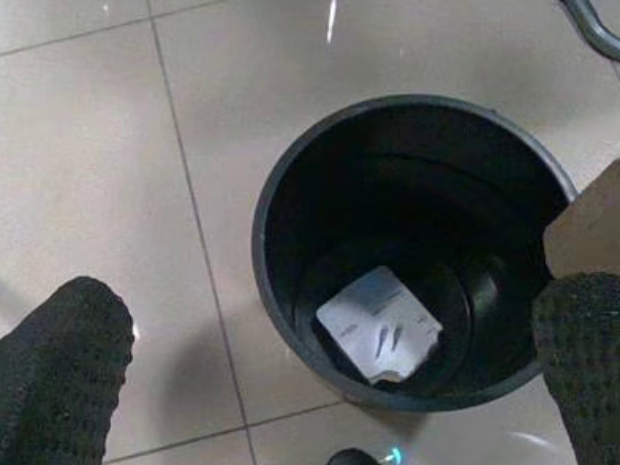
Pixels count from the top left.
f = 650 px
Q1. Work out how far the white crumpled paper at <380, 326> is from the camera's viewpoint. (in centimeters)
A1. about 68.1 centimeters

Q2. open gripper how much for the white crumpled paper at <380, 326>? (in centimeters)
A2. about 11.3 centimeters

